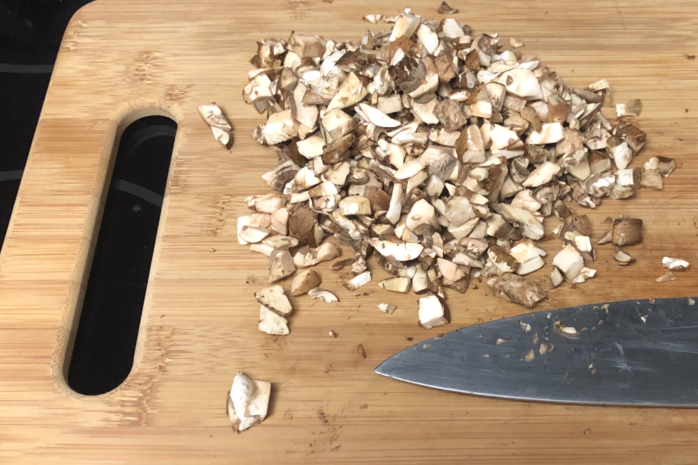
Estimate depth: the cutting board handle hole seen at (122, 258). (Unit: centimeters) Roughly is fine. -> around 34 centimeters
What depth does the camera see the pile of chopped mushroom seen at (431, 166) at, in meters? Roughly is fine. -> around 0.33 meters
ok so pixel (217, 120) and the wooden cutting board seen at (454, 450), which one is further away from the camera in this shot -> pixel (217, 120)
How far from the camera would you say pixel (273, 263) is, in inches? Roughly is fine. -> around 13 inches
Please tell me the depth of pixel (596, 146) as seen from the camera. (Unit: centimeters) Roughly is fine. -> around 34 centimeters
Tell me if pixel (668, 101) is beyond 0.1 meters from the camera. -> yep
